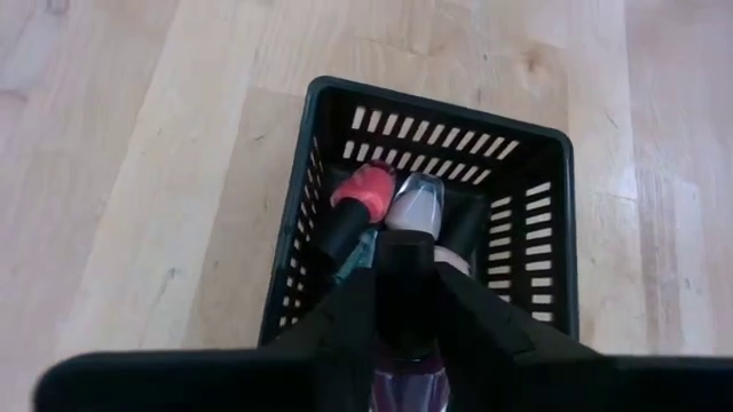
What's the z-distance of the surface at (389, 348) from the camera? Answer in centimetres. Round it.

10 cm

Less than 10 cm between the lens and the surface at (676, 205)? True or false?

false

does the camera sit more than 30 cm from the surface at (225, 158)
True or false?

false

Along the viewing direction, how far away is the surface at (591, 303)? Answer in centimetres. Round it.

20 cm

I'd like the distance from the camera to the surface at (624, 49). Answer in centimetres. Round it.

25 cm

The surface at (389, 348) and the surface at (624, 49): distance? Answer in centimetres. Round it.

27 cm

